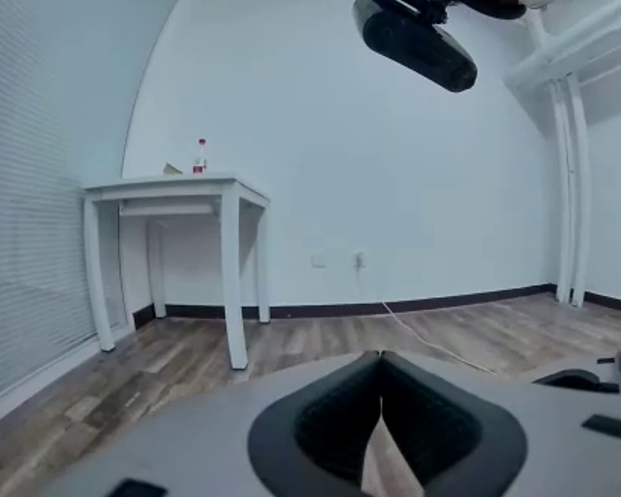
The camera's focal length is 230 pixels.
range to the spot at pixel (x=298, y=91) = 1352 millimetres
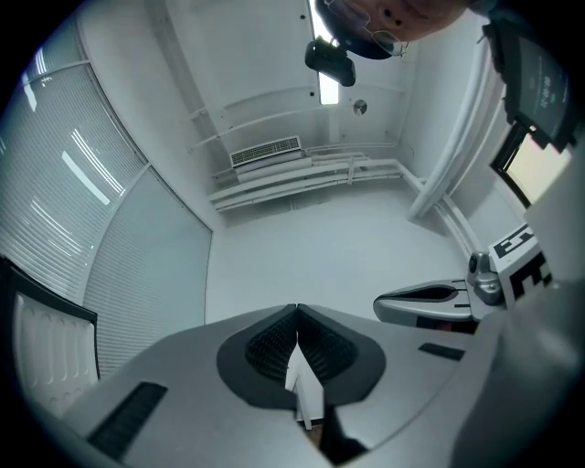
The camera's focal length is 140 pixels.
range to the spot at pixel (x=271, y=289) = 1487 millimetres
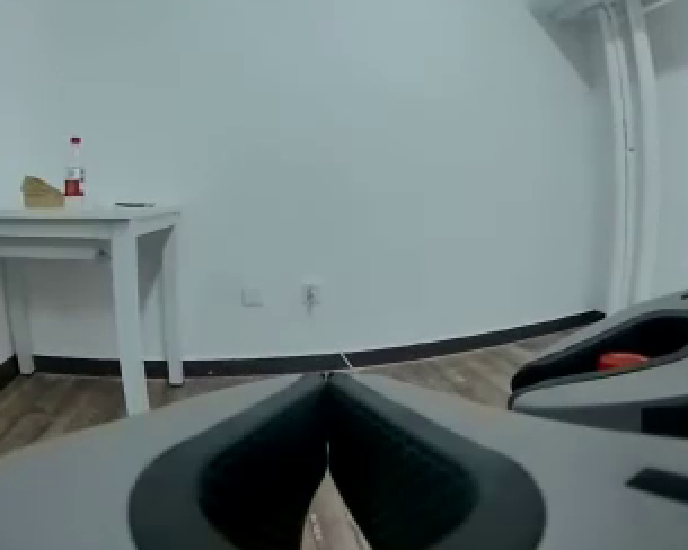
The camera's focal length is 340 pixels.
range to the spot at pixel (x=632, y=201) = 1567 millimetres
